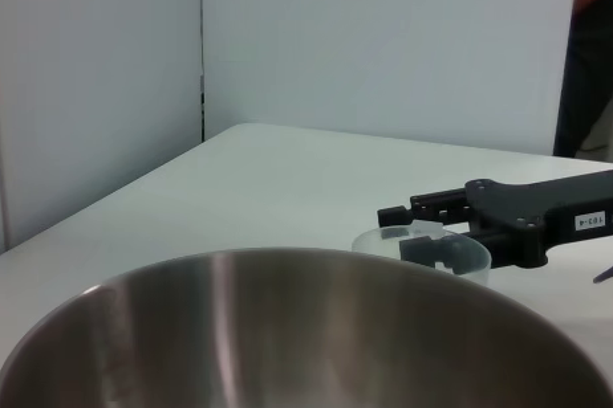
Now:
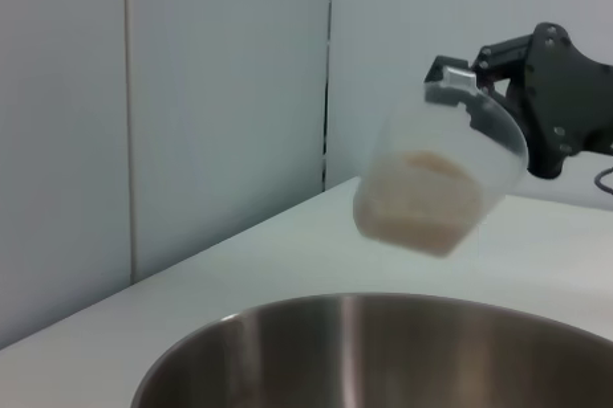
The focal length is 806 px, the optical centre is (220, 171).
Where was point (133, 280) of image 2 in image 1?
[7, 245]
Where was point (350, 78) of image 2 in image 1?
[224, 25]
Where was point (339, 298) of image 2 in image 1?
[210, 257]
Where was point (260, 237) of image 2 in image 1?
[139, 193]
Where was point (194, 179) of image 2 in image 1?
[65, 137]
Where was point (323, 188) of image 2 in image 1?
[202, 138]
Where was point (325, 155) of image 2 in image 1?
[203, 104]
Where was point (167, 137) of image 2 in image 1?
[33, 95]
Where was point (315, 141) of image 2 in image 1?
[191, 90]
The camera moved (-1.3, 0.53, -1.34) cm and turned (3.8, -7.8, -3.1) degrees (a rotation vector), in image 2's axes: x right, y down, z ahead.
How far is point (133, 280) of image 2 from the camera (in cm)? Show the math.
Match in image 1: (7, 245)
Lens distortion: small
Corrected for the turn = (7, 245) rotated by (-3.8, 7.8, 3.1) degrees = (115, 288)
Disparity in x = 115 - 133 = -18 px
Pixels from centre = 115 - 220 = -105 px
Depth = (focal length × move right - pixels from centre × move ahead) / disparity = (806 × (-1.3) - (-105) × (-1.34)) / (-18) = (-1047.8 - 140.7) / (-18) = -1188.5 / (-18) = 66.0 cm
